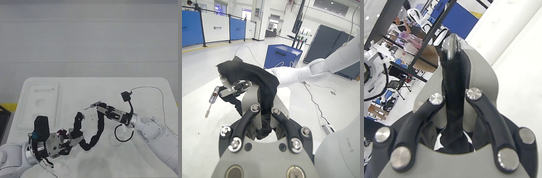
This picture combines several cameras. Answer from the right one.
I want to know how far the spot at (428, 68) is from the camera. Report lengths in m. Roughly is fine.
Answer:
1.50
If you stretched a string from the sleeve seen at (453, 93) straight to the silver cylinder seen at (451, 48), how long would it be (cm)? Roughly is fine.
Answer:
3
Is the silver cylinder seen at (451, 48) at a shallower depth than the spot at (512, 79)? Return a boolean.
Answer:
true
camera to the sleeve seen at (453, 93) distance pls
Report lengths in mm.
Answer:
105
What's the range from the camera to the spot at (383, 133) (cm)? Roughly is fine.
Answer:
8
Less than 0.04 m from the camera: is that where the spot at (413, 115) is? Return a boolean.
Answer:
false
